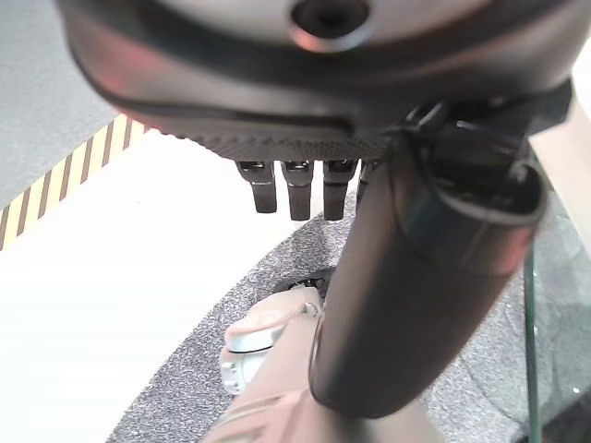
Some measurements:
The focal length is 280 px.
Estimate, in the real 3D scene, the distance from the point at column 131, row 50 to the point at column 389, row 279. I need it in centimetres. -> 6.3 cm.
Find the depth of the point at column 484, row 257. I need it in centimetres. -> 4.9 cm.
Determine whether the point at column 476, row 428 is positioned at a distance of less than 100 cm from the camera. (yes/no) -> Yes.
